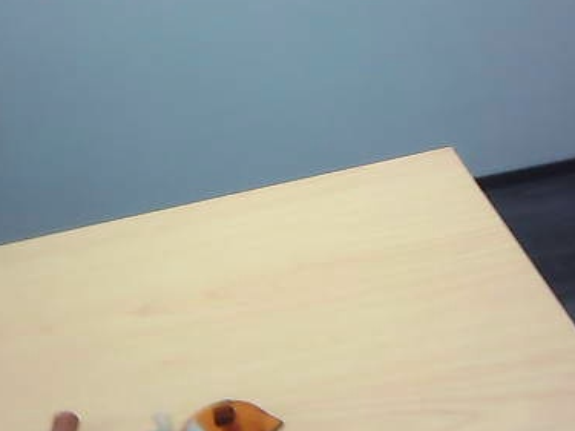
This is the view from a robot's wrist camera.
Depth of point column 128, row 148 from the viewer? I need it in m. Use a full sentence.
=> From the viewpoint of this photo, point column 128, row 148 is 1.94 m away.
Please verify whether the lens is less than 3 m from point column 508, row 198. Reply YES or NO.
=> YES
Give me the range from the camera to point column 42, row 427. I need it in m. Use a full sentence.
=> The range from the camera to point column 42, row 427 is 0.55 m.
Depth reading at point column 462, row 407? I need it in m. Use a full sentence.
=> Point column 462, row 407 sits 0.49 m from the camera.
Which is more close to camera, point column 443, row 387 or point column 86, row 45? Use a full sentence.
=> Between point column 443, row 387 and point column 86, row 45, the one closer to the camera is point column 443, row 387.
How far is point column 189, row 121 from me, looking through this camera? I need it in m. Use a full sentence.
=> The estimated depth of point column 189, row 121 from the camera is 1.92 m.
